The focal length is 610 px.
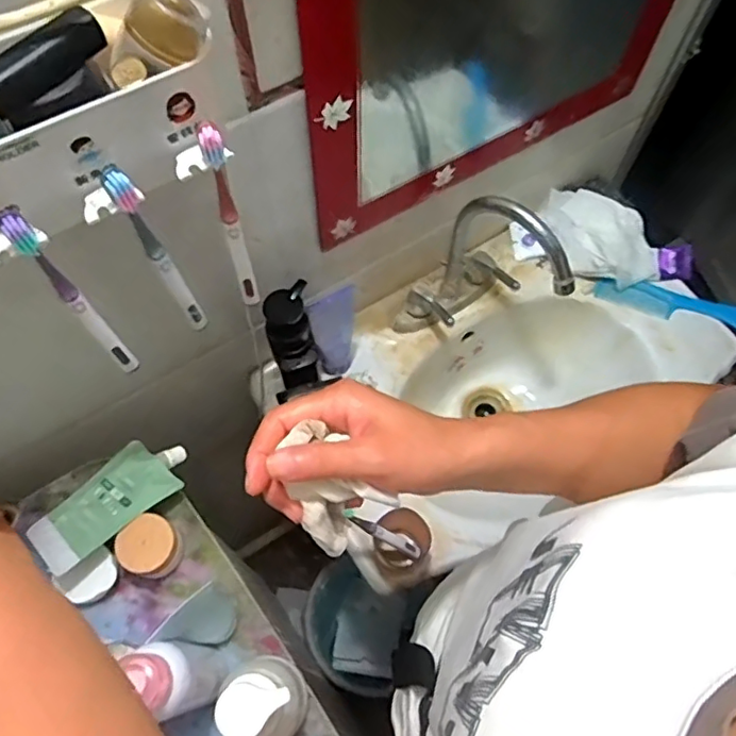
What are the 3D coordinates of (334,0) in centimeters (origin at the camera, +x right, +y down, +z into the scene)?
(-2.5, -27.5, 45.7)

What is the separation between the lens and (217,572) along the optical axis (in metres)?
0.597

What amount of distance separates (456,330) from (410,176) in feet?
0.901

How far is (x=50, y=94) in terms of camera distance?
0.338m

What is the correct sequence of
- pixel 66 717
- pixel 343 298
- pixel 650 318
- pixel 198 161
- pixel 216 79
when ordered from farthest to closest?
pixel 650 318
pixel 343 298
pixel 216 79
pixel 198 161
pixel 66 717

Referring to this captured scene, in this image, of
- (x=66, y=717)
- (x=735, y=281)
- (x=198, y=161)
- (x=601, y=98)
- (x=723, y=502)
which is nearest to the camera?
(x=66, y=717)

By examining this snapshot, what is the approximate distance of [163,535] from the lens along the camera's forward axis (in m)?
0.572

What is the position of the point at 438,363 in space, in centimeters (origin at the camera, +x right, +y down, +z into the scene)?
(10.5, -0.7, 90.4)

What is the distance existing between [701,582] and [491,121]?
94.9cm

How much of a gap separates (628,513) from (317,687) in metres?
0.977

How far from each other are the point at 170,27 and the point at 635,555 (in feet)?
1.206

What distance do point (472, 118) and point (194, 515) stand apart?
0.792 meters

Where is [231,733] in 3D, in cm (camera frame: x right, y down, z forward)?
(-9.2, 24.6, 40.8)

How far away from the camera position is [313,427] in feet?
1.139

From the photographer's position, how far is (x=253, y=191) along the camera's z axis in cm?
57.6

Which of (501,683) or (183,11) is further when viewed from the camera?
(183,11)

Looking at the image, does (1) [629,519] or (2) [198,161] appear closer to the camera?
(1) [629,519]

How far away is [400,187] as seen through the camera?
2.290ft

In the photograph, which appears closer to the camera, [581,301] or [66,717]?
[66,717]

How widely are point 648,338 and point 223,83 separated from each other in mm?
696

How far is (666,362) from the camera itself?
2.932 ft

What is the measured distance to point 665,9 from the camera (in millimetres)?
773

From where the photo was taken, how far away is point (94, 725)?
24.1cm
